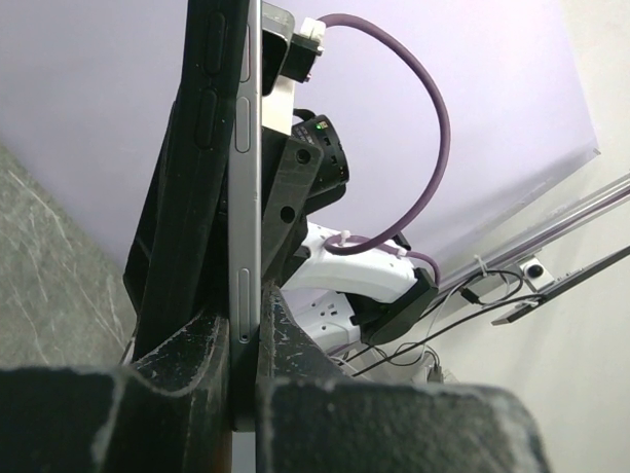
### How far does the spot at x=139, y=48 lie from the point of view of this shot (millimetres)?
663

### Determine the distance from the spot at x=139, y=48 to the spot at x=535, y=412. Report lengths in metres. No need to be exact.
1.35

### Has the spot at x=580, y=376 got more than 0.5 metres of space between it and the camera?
yes

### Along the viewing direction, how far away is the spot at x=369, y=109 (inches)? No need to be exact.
30

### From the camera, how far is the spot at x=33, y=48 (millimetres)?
644

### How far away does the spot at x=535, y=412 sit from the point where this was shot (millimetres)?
1301

